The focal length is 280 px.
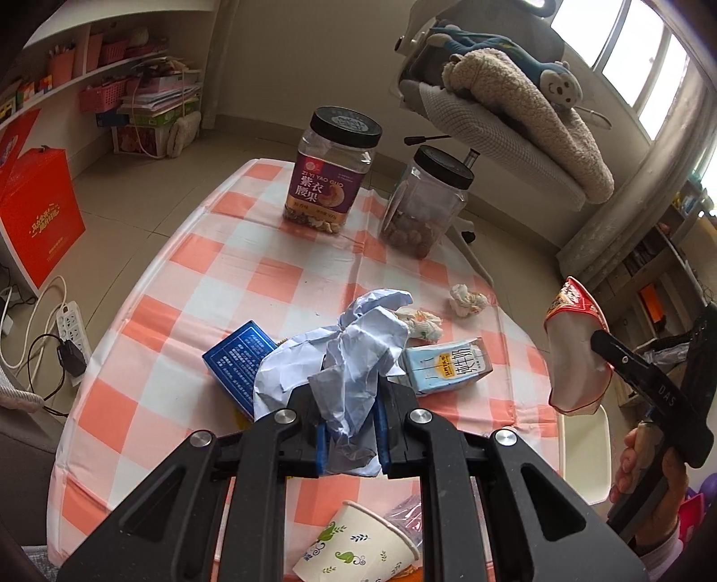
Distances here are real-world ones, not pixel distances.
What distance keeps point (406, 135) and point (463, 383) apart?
1.11 m

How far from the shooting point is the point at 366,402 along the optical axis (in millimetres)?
87

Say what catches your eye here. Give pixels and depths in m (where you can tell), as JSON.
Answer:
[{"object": "orange-and-white checked table", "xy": [188, 287], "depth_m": 0.278}, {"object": "blue box", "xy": [238, 363], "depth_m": 0.202}, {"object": "crumpled white paper", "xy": [359, 349], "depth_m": 0.093}, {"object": "paper cup", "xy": [359, 546]}, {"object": "milk carton", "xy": [444, 367], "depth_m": 0.287}, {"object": "red bag", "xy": [41, 215]}]

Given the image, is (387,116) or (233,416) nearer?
(233,416)

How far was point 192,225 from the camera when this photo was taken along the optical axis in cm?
33.2

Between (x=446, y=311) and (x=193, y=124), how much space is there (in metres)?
1.15

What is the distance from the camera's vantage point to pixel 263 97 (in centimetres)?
92.4

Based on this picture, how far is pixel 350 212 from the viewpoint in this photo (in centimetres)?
45.2

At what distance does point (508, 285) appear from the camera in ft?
3.24

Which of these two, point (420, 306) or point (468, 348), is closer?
point (468, 348)

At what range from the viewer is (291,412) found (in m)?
0.08

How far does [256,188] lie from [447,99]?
0.36m

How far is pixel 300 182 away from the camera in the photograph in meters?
0.34

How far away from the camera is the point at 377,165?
46.19 inches

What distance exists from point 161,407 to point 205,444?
20.0cm

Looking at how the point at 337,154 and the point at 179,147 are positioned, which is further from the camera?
the point at 179,147

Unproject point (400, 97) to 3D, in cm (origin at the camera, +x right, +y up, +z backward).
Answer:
(11.9, 49.5, -55.1)

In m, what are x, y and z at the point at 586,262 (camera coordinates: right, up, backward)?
(1.229, 0.179, -1.056)
